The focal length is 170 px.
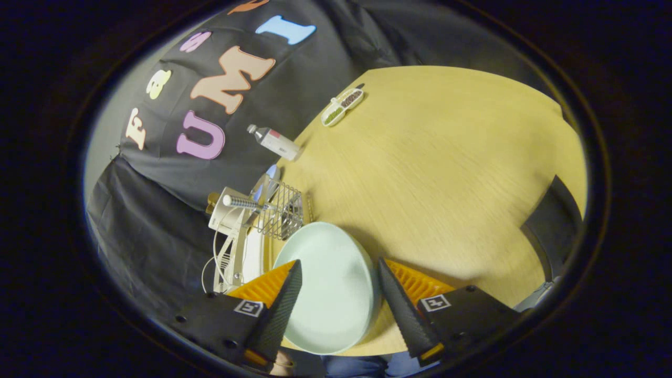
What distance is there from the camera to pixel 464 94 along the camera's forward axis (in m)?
0.161

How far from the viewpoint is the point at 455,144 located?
153mm

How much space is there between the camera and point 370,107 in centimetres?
31.7

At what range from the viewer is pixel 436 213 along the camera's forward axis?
140mm

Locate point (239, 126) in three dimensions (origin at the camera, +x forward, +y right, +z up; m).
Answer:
(0.662, -0.496, 0.384)

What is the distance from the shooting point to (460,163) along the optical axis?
141 millimetres

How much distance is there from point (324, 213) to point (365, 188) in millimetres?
78

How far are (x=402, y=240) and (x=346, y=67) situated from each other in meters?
0.755

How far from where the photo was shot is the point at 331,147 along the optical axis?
1.150ft

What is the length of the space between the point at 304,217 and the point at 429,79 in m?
0.389

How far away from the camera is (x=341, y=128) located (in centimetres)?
35.9

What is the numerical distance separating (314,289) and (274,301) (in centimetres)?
13.0

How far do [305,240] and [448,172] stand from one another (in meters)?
0.206

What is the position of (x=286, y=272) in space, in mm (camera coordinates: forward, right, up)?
(120, -44, -70)

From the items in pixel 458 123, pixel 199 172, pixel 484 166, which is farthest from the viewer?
pixel 199 172

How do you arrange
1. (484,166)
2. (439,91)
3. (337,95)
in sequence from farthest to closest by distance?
(337,95) → (439,91) → (484,166)

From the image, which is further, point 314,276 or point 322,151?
point 322,151

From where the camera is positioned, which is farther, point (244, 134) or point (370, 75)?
point (244, 134)

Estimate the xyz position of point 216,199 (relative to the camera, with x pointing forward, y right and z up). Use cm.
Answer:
(55.3, -50.0, -1.8)

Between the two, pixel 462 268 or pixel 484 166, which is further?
pixel 484 166

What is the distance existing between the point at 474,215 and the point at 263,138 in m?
0.497

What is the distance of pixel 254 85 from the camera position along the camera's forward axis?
0.531 meters

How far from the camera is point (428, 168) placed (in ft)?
0.553
